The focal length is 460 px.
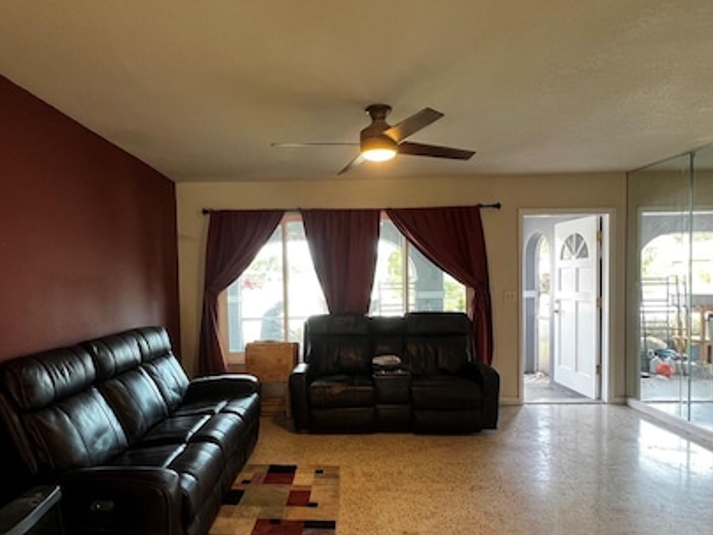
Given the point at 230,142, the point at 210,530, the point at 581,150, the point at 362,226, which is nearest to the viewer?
the point at 210,530

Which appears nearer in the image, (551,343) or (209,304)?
(209,304)

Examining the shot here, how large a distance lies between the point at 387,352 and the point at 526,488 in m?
1.86

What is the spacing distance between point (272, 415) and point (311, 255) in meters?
1.72

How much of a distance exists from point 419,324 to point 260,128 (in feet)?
8.26

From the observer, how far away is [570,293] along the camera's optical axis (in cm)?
573

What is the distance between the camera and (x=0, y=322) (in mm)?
2103

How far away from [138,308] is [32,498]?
232cm

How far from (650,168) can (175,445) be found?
5.02 meters

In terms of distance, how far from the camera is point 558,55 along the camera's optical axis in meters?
2.30

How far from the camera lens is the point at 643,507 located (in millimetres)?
2806

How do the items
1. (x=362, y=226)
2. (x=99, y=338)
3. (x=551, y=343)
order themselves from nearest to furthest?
(x=99, y=338)
(x=362, y=226)
(x=551, y=343)

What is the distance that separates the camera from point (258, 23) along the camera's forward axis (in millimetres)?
1870

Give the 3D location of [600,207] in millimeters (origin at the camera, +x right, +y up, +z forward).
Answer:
(2539, 611, 5122)

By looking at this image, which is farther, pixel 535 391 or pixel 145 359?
pixel 535 391

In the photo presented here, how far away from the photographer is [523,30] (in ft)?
6.73

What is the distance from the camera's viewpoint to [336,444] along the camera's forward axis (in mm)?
3784

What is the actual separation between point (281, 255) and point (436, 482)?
2915 millimetres

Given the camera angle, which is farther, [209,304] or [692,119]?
[209,304]

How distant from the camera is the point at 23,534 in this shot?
4.80 ft

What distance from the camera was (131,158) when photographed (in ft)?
12.4

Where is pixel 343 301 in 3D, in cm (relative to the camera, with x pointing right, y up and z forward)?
(-17, -38, 490)

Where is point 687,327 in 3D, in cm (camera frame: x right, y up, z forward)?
(303, -58, 450)
